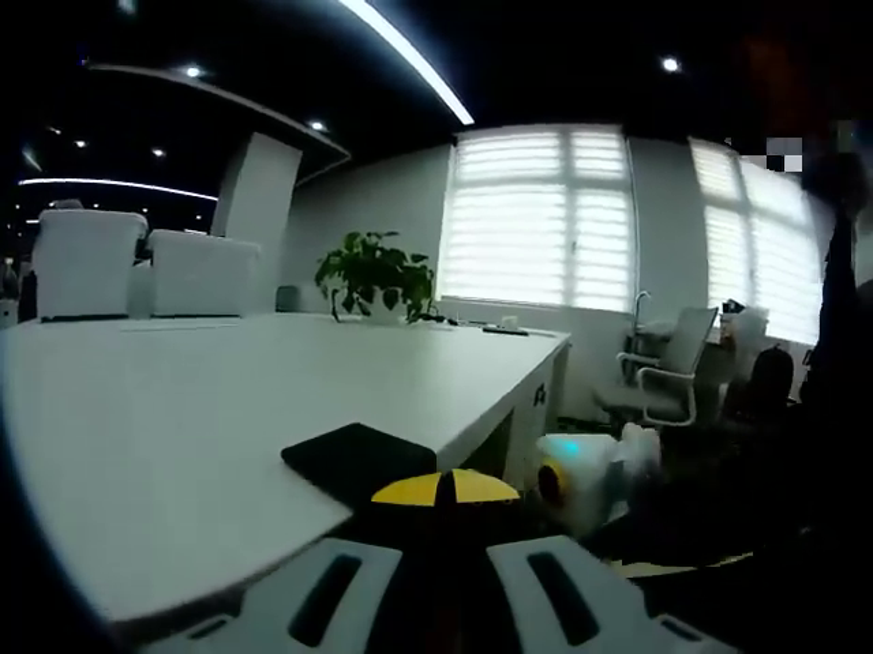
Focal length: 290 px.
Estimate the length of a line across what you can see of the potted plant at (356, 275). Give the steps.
True size ≈ 41.1 cm
Endpoints: (315, 274), (433, 278)
Apparent size = sqrt((433 - 315)^2 + (278 - 274)^2) = 118 px
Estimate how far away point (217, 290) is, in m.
0.67
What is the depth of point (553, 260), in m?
2.24
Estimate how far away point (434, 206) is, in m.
2.68
